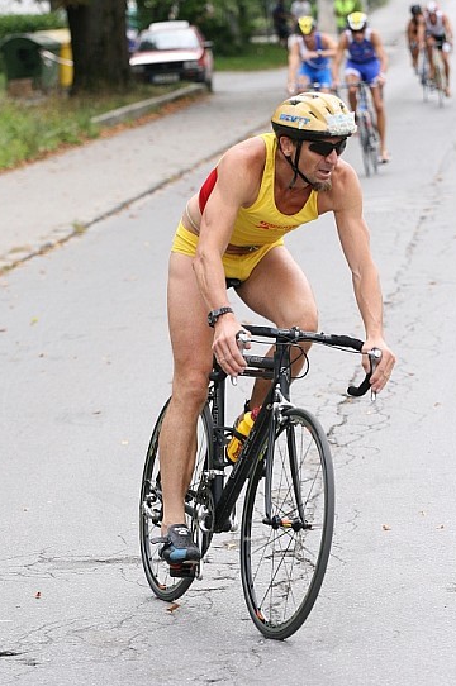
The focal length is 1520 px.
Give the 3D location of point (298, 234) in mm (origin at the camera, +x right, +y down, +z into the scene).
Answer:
(640, -985, 13826)

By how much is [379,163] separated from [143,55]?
19.6 m

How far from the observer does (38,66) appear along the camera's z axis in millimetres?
38134

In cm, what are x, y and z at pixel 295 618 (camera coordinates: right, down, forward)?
(21, 85, 469)

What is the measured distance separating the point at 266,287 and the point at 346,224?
44 centimetres

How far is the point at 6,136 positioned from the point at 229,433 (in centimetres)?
1823

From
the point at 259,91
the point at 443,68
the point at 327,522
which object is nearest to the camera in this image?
the point at 327,522

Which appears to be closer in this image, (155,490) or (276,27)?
(155,490)

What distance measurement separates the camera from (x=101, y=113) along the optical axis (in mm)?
27997

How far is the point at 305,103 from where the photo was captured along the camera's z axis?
4786 millimetres

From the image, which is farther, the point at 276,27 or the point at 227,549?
the point at 276,27

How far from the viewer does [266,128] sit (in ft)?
81.8

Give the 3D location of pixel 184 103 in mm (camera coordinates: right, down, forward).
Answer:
(-951, -5223, 33076)

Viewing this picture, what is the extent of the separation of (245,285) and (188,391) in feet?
1.56

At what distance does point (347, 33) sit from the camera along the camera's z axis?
1784 cm

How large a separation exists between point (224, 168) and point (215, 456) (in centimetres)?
105

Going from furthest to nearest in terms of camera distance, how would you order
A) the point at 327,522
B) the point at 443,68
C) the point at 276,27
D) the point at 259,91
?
the point at 276,27
the point at 259,91
the point at 443,68
the point at 327,522

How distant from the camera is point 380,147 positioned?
18.8 metres

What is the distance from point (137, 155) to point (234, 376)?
17845 millimetres

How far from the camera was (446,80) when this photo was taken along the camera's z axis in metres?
27.7

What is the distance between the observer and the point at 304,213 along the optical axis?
5.01m

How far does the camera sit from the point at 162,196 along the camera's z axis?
1765cm

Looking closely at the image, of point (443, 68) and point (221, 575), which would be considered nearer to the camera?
point (221, 575)
